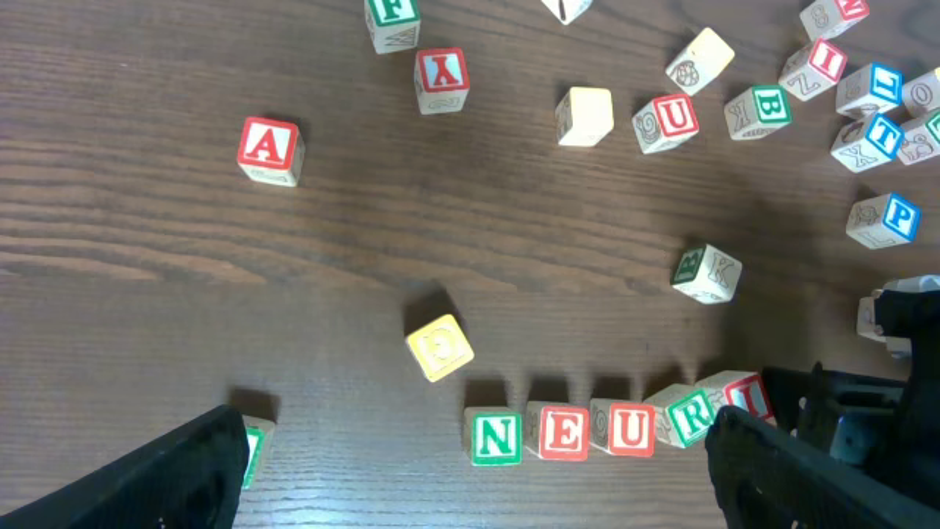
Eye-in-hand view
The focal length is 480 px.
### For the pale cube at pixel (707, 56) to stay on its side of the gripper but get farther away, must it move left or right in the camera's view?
right

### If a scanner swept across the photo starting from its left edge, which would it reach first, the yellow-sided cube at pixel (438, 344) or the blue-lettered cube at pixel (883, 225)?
the yellow-sided cube

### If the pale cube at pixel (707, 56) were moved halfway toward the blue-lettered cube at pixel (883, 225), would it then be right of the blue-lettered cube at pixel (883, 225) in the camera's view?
no

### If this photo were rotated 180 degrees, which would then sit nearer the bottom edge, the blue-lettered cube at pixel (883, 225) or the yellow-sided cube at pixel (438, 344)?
the blue-lettered cube

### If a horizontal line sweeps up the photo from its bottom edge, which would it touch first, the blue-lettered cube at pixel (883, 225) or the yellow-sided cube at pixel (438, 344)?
the yellow-sided cube

